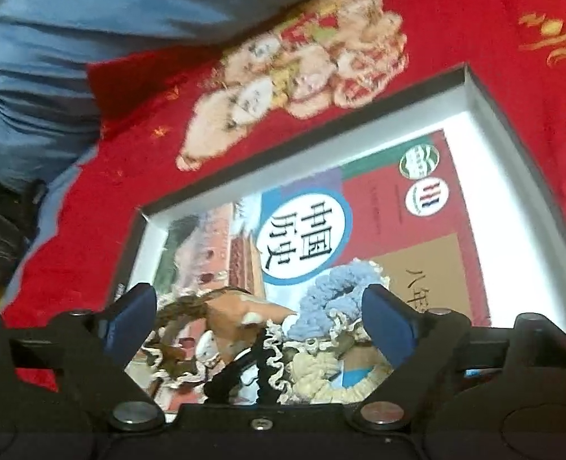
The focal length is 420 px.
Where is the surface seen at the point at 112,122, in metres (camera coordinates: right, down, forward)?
(-0.283, -0.175, 0.643)

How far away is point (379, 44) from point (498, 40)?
13.6 centimetres

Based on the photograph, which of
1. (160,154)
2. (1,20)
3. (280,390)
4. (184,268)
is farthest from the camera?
(1,20)

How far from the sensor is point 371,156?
1.018 ft

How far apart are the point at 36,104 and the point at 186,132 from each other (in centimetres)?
32.0

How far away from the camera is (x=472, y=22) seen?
13.85 inches

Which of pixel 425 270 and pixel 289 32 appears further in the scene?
pixel 289 32

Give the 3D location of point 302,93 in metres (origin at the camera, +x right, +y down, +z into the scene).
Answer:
(0.022, -0.143, 0.427)

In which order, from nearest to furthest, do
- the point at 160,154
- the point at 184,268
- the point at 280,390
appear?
the point at 280,390
the point at 184,268
the point at 160,154

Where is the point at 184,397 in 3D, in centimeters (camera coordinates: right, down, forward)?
(-6.1, 10.8, 24.9)

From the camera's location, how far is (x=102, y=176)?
0.552m

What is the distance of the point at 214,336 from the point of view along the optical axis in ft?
0.848

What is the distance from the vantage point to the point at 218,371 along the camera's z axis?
24.8cm

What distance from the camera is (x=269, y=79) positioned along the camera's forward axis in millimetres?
486

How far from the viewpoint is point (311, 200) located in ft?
1.049

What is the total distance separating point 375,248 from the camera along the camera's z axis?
263mm

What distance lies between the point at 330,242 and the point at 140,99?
1.571 ft

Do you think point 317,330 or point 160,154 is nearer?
point 317,330

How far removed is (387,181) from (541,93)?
0.453 ft

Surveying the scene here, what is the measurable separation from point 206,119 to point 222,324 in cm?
32.5

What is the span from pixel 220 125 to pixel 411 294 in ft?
1.071

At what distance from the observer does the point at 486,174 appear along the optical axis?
0.249 metres

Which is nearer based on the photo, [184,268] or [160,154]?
[184,268]
